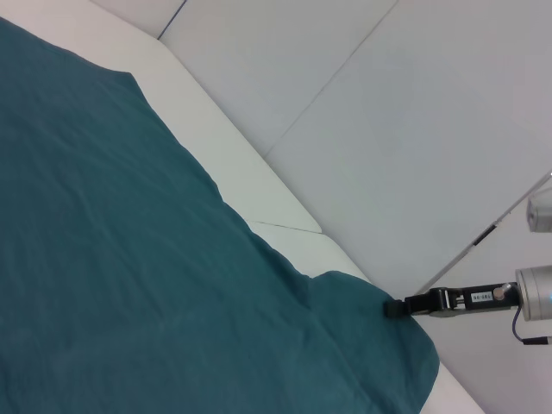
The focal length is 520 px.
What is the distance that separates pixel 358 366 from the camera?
55.0 centimetres

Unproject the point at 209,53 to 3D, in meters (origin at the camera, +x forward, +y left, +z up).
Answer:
(1.050, 0.121, 0.314)

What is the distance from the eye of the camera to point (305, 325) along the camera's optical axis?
21.03 inches

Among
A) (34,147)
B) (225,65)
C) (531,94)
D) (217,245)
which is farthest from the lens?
(225,65)

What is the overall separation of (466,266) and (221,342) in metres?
0.489

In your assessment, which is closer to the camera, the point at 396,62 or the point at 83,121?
the point at 83,121

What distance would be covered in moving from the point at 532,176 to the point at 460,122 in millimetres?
128

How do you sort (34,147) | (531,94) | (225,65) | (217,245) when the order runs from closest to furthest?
1. (34,147)
2. (217,245)
3. (531,94)
4. (225,65)

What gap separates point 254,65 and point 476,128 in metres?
0.423

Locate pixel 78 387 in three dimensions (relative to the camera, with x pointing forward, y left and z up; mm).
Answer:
(289, 105, -97)

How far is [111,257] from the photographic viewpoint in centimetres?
40.5

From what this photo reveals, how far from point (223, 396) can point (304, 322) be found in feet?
0.589

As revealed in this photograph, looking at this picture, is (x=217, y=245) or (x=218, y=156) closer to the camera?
(x=217, y=245)

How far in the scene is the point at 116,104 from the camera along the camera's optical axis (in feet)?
2.135

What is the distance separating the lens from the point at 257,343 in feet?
1.497

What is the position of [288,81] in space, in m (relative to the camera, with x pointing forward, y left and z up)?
(0.949, -0.033, 0.233)

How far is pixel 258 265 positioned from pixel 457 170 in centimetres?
38.0

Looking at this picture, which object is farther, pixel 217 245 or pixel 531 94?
pixel 531 94

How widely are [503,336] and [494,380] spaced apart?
0.215 ft

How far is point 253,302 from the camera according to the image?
0.505m

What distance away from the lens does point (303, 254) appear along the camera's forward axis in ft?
2.392

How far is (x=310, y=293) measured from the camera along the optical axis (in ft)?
1.953

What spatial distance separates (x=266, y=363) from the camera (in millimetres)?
443
